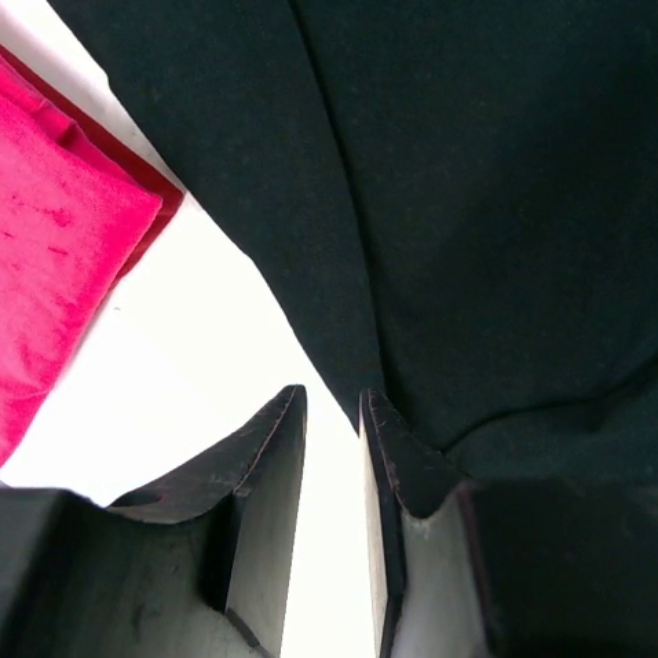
Would shoving the red shirt @ [0, 245] leftward bring it closer to the middle of the picture?
1: no 2: yes
1
Between saying the red shirt @ [0, 245] is on the photo's right and saying it is on the photo's left, which is the mistake, the second or the first?
1: the first 2: the second
1
